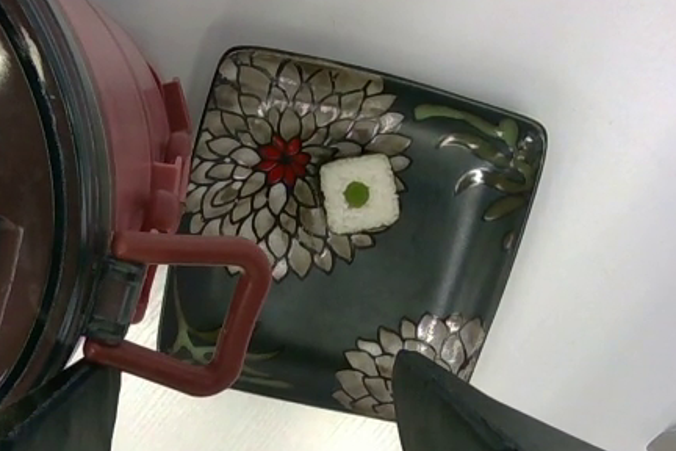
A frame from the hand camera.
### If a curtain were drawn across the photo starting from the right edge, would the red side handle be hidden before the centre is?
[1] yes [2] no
[2] no

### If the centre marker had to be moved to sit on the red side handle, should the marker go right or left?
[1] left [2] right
[1] left

